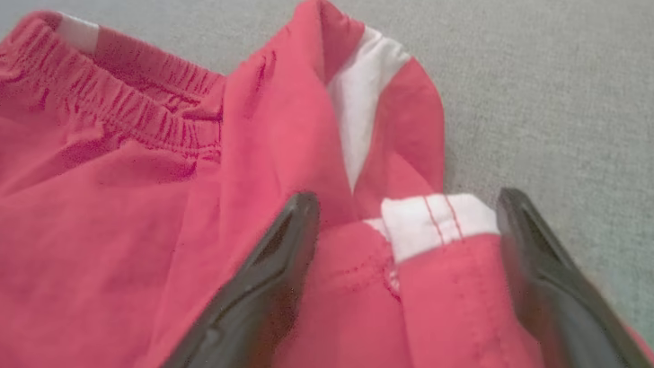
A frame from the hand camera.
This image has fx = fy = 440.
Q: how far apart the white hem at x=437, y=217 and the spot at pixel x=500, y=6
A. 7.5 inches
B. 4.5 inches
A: A
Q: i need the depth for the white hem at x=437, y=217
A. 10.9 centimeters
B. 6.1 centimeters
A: A
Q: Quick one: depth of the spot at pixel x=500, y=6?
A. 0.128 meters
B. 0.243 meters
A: B
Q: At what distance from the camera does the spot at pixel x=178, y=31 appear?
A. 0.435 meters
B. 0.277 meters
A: B
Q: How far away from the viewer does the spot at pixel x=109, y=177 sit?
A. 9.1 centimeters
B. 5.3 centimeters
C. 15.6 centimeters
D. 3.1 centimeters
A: C
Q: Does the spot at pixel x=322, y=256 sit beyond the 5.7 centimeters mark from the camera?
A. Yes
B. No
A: A
